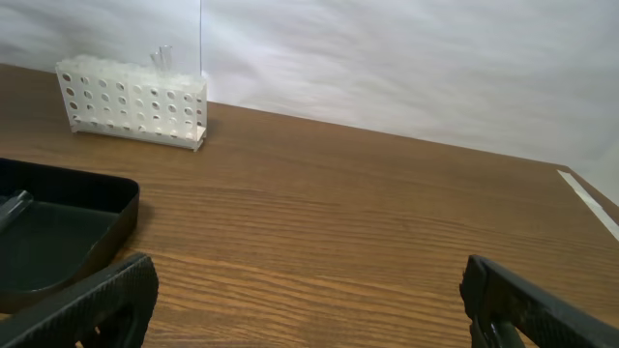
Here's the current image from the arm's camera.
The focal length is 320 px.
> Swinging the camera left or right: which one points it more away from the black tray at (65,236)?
right
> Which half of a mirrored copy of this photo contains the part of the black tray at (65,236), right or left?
right
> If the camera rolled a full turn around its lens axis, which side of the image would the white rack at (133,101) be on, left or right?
left
